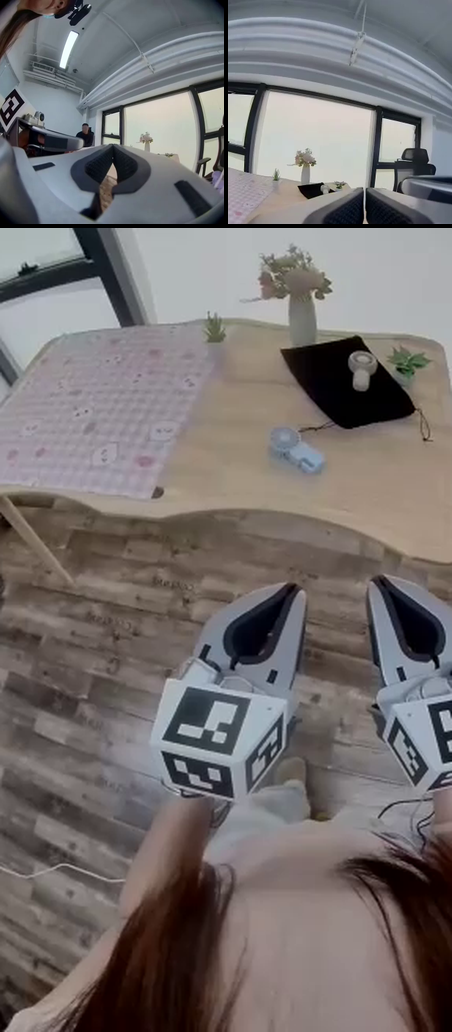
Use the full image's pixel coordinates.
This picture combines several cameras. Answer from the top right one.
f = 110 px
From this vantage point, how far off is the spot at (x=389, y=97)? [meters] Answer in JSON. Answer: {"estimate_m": 1.42}
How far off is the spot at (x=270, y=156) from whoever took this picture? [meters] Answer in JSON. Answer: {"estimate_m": 1.33}
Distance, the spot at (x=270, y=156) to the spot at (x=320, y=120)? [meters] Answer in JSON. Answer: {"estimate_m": 0.82}
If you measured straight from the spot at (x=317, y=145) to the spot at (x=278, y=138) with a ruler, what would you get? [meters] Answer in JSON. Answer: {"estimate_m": 0.54}
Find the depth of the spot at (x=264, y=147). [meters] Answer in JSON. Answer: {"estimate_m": 1.35}
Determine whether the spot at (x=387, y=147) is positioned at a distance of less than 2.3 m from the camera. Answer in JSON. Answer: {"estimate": true}
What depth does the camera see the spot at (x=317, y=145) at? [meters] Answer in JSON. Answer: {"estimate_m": 1.45}
